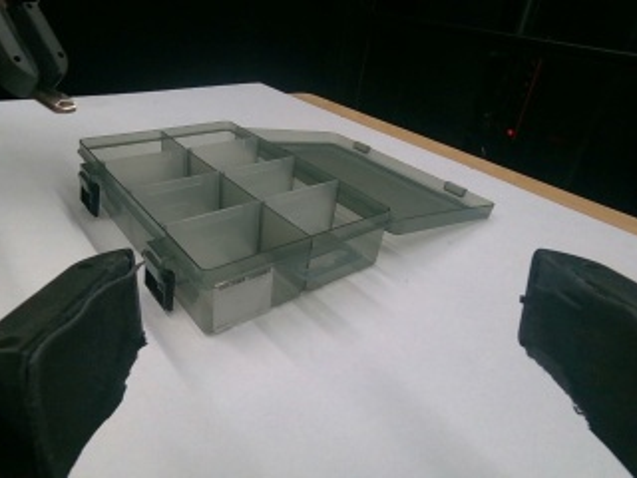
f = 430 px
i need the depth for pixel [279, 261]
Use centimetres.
21 cm.
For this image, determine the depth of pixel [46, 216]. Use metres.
0.29 m.
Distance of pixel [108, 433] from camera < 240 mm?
Yes.
